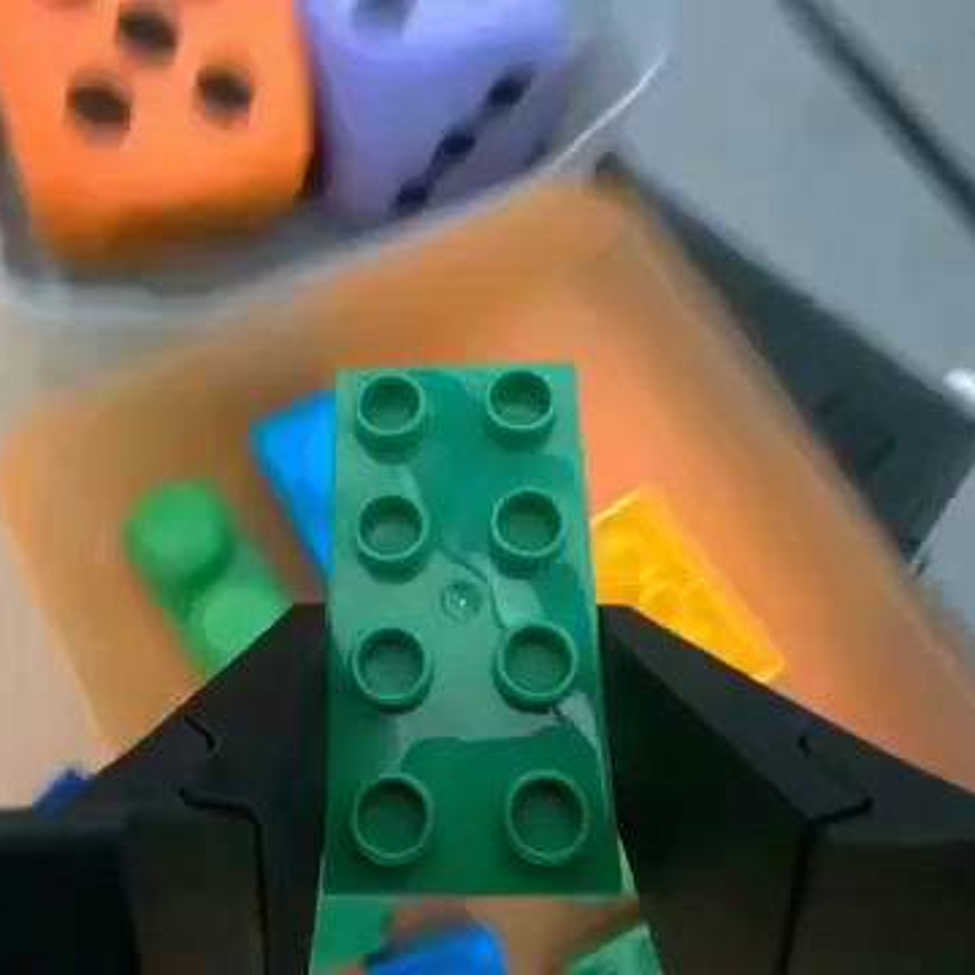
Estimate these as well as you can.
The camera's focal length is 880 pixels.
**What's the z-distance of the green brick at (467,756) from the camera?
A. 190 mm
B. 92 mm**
B. 92 mm

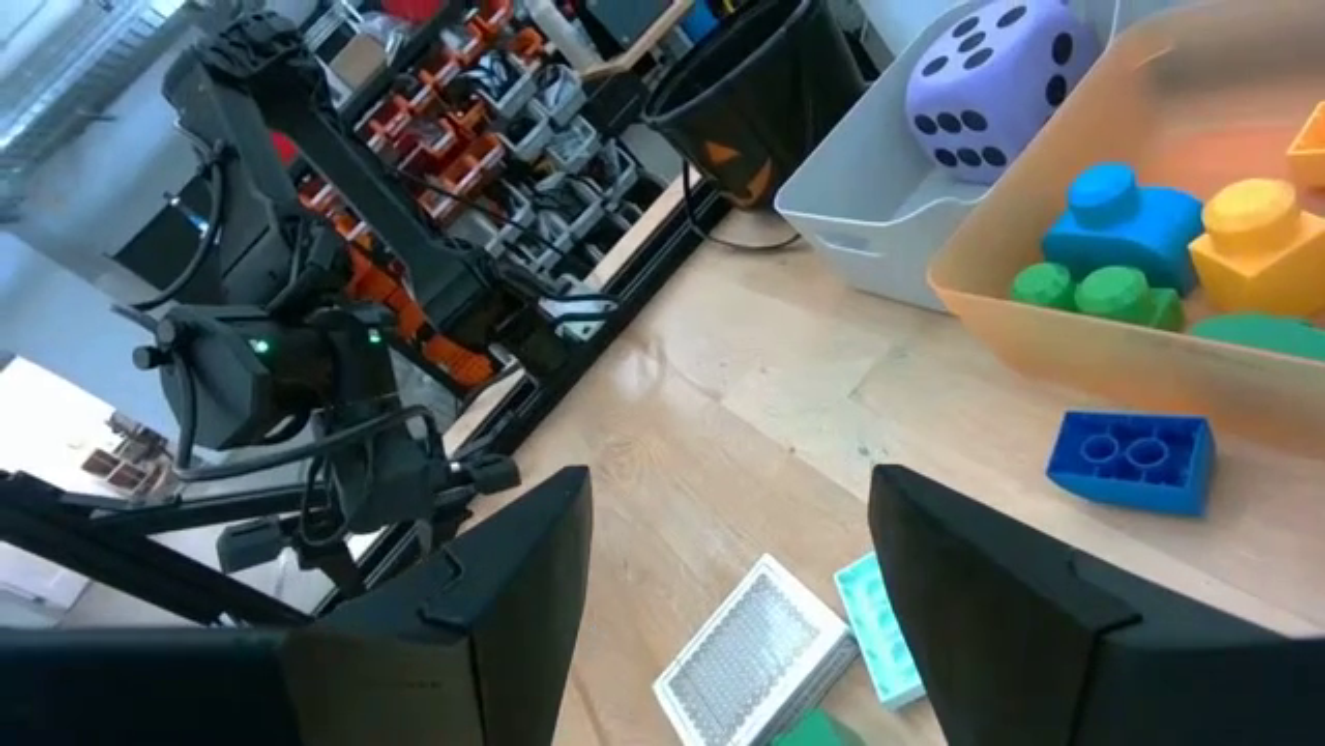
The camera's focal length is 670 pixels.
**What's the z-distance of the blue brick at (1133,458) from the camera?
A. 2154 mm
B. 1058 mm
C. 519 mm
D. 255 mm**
D. 255 mm

